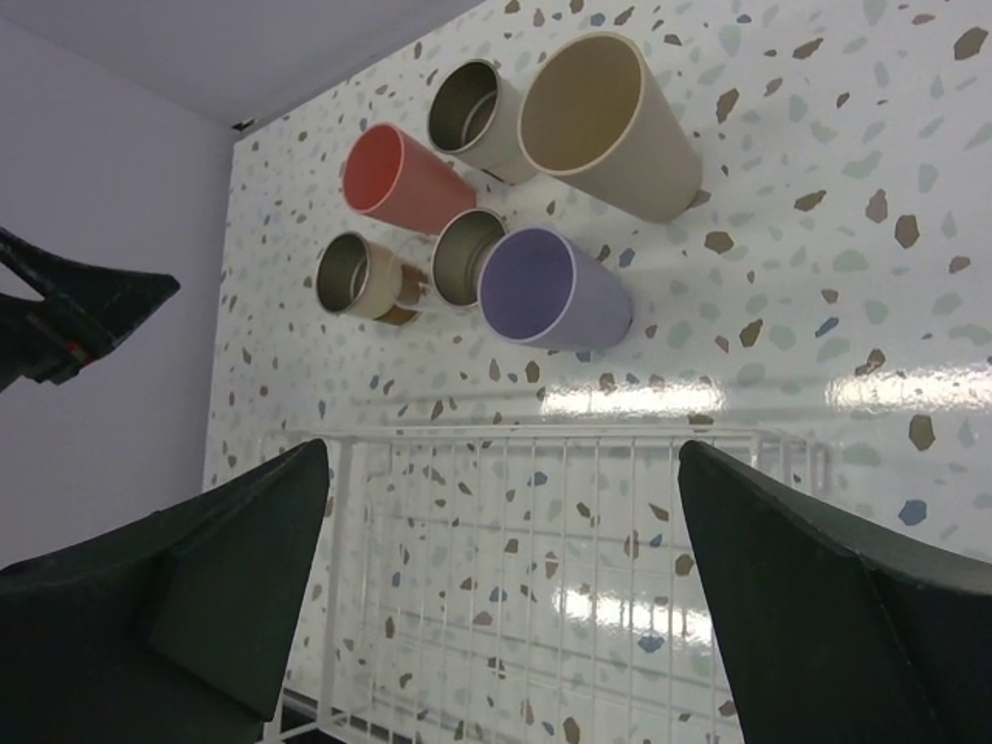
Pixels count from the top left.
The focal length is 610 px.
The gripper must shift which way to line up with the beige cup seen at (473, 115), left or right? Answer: left
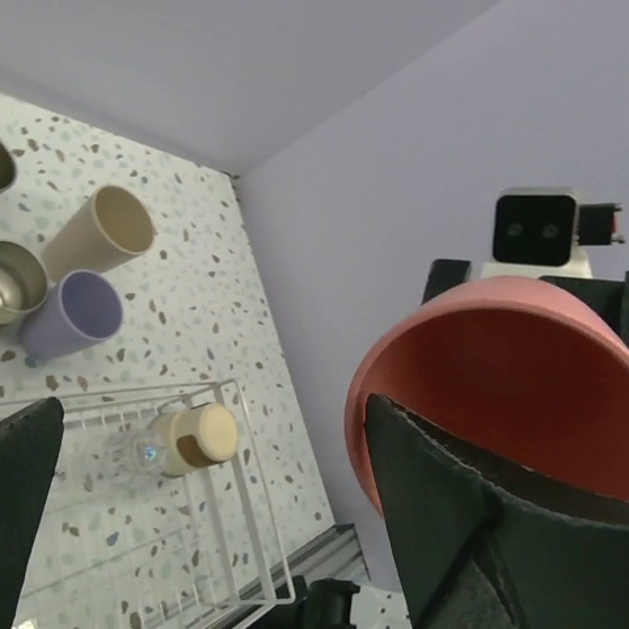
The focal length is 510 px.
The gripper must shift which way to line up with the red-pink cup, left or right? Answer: right
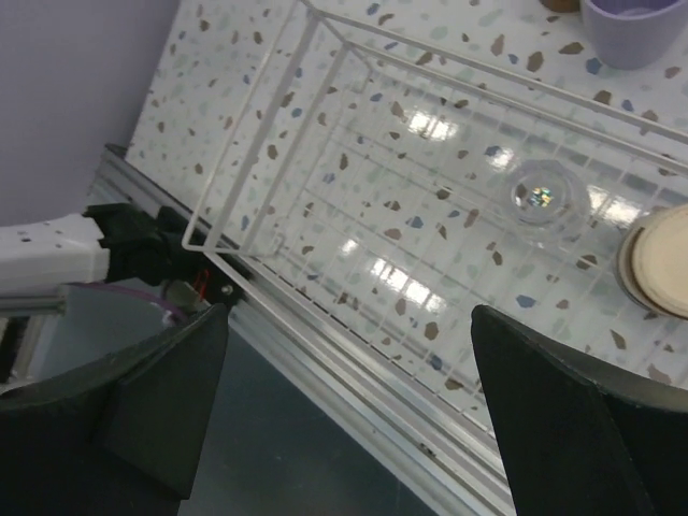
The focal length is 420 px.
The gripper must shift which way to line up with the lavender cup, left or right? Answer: right
